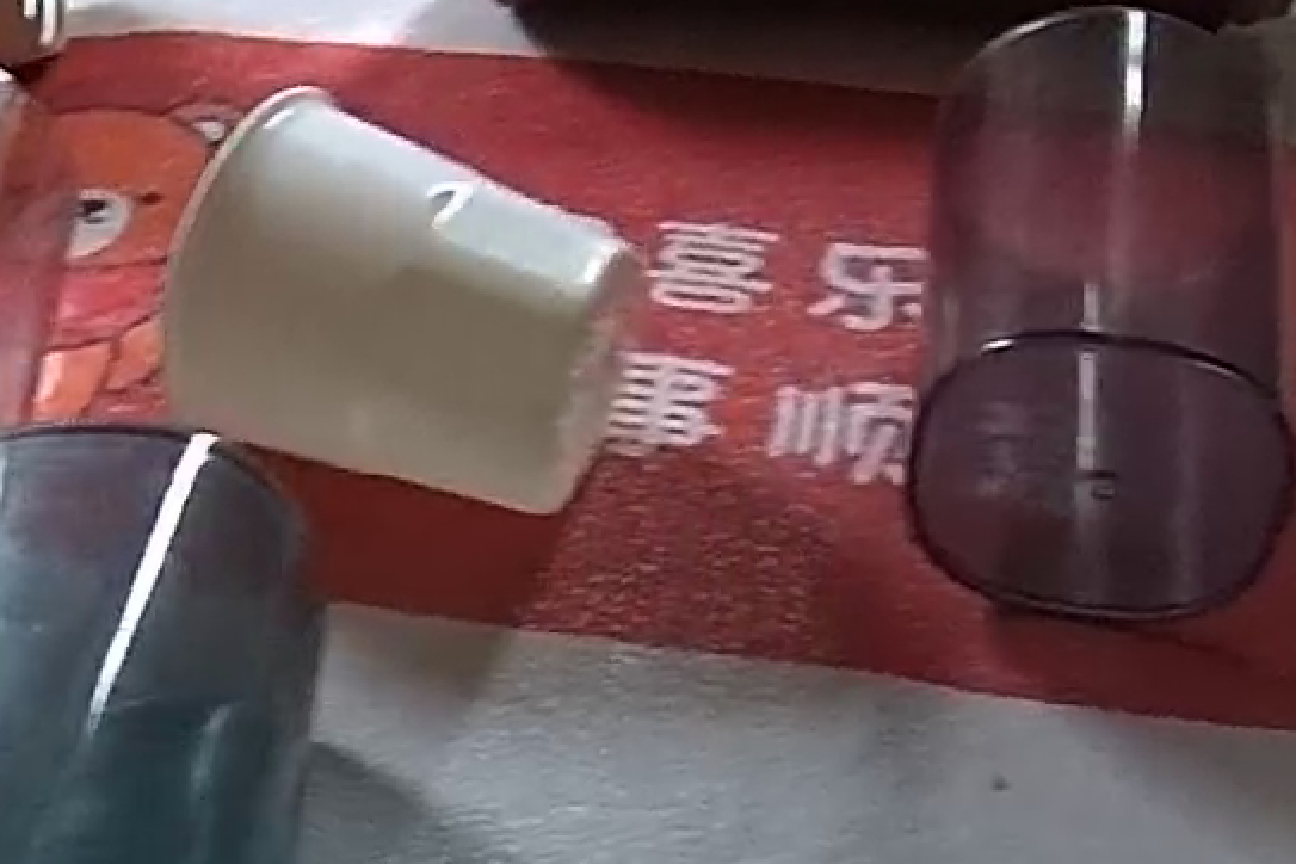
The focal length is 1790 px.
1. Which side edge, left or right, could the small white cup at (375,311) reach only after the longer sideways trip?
right
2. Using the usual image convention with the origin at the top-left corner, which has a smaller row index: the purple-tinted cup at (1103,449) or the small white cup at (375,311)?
the small white cup
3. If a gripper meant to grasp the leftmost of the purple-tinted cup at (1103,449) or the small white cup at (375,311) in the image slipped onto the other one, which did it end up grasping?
the purple-tinted cup
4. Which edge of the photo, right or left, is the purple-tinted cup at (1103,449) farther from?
left
